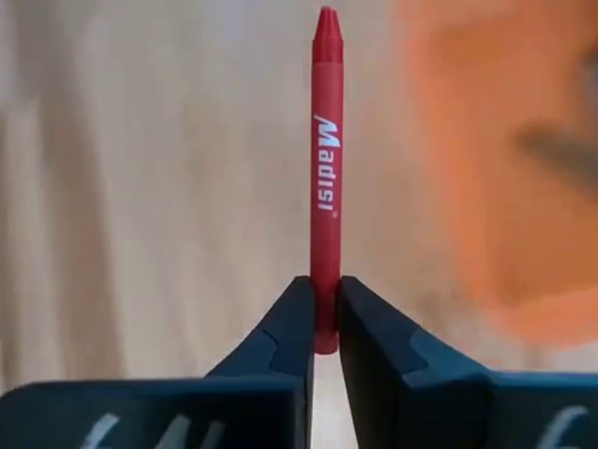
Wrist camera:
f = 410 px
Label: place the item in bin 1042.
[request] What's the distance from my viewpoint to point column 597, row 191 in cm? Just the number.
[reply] 21.0
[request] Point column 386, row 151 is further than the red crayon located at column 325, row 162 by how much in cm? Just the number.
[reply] 13.7
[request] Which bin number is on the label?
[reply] The label says bin 1042.
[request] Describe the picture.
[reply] A dark gripper holds a red crayon marked "Madisi" above a blurry pale wooden surface, with a blurred orange object to the right.
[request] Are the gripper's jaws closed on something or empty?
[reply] Closed on something
